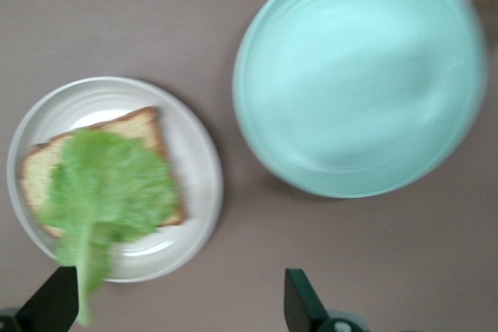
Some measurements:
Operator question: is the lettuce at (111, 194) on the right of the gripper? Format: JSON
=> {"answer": false}
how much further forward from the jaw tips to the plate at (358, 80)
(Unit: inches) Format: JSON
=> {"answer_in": 6.3}
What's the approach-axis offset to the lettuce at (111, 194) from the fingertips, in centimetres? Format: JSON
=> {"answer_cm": 14.7}
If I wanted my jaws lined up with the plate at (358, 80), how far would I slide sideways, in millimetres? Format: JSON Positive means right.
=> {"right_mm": 146}
